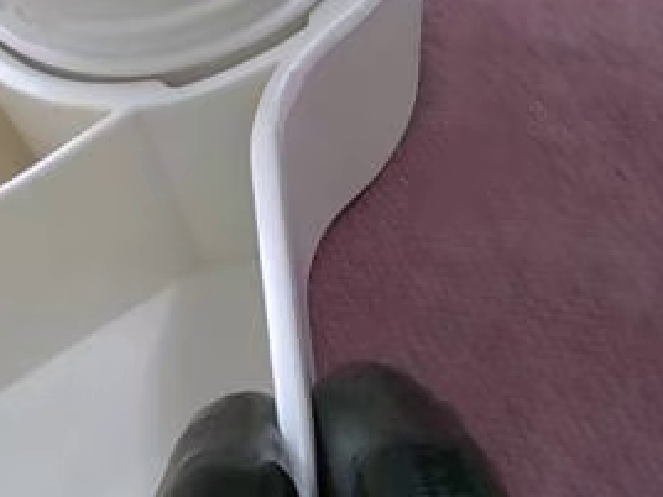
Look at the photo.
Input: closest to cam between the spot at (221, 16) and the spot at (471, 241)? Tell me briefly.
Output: The spot at (221, 16) is closer.
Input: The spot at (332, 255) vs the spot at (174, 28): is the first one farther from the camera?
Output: yes
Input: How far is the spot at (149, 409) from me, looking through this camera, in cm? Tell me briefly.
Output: Maybe 13.8 cm.
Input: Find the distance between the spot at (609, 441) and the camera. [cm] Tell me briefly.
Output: Its depth is about 11.8 cm.
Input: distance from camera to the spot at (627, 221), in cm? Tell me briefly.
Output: Somewhere near 13.2 cm.
